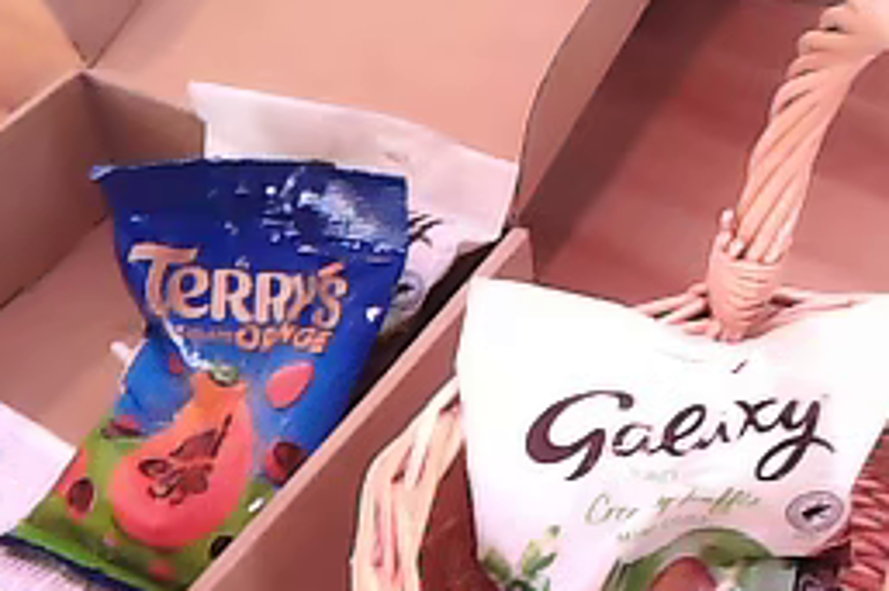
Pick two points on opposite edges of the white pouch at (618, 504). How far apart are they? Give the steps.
Real size ~ 9.3 cm
Opposite edges: (475, 504), (845, 504)
Apparent size = 845 - 475 = 370 px
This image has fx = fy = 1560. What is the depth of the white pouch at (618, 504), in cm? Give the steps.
Distance = focal length * real size / apparent size = 1560 * 9.3 / 370 = 39.2 cm
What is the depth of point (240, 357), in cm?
50.8
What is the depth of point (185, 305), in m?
0.52
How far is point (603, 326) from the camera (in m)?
0.41
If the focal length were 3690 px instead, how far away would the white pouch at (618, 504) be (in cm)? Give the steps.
Distance = focal length * real size / apparent size = 3690 * 9.3 / 370 = 92.7 cm
